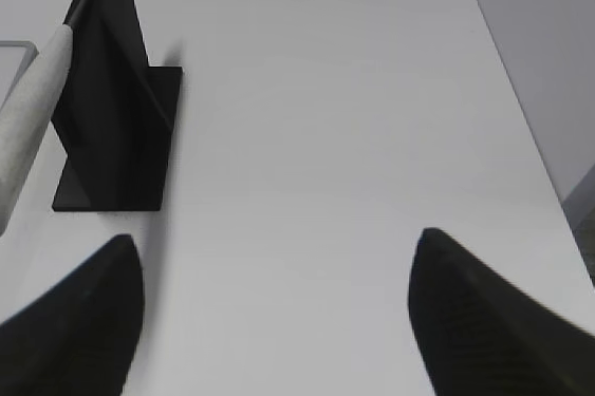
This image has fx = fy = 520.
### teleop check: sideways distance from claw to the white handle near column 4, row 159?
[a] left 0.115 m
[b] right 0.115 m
a

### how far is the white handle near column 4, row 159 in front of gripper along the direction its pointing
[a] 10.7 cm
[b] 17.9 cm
a

